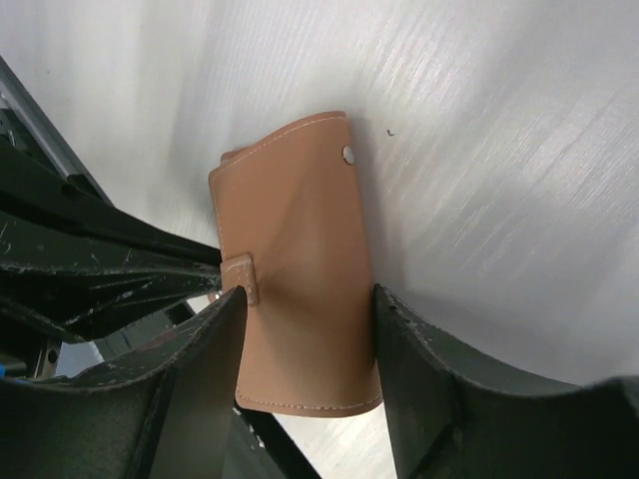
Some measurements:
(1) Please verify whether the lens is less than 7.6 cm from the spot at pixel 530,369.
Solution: nope
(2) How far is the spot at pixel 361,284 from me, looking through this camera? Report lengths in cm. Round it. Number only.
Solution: 14
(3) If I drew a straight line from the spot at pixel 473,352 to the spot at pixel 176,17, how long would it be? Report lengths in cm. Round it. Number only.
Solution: 21
